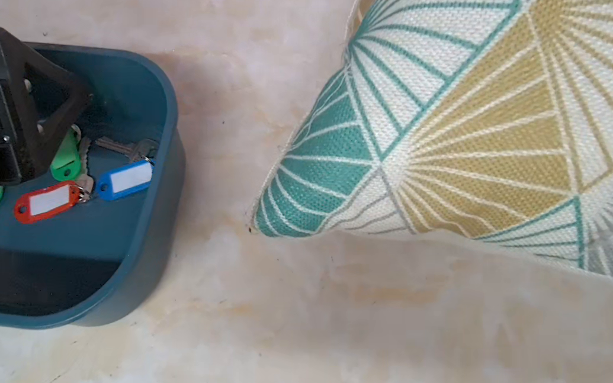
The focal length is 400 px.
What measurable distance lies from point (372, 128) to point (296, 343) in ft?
0.44

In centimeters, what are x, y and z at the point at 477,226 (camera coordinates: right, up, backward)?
(7.9, -1.6, -19.3)

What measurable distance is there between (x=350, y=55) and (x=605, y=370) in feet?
0.74

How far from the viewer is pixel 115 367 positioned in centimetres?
23.2

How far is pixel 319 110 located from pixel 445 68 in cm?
5.7

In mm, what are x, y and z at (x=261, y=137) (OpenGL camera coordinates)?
(-36, 38, -308)

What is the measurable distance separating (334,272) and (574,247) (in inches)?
5.08

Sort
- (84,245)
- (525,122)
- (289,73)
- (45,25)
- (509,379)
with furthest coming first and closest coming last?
(45,25), (289,73), (84,245), (509,379), (525,122)

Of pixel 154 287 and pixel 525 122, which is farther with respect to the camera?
pixel 154 287

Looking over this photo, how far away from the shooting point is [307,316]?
9.80 inches

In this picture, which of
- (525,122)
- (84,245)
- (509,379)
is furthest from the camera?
(84,245)

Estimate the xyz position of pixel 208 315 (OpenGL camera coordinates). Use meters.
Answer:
(-0.064, -0.075, -0.248)

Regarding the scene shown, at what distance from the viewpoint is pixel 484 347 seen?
0.24 metres

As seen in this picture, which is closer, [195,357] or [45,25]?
[195,357]

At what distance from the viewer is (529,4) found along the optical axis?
0.16 meters

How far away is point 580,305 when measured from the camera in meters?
0.26

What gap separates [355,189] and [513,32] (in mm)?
82

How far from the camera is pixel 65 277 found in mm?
254

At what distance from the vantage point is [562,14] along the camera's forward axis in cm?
16.2

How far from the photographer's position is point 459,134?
0.561ft

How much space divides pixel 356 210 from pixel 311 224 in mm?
22

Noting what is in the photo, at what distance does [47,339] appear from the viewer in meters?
0.24

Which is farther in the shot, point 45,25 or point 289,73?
point 45,25
